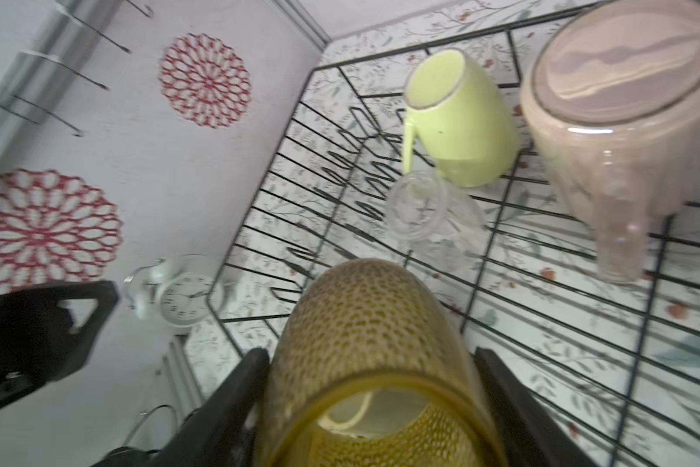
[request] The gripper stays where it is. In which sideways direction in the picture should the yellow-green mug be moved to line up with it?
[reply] left
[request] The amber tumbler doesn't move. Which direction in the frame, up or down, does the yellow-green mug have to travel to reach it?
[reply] down
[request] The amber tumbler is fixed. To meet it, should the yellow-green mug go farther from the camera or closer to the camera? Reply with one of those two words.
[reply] closer
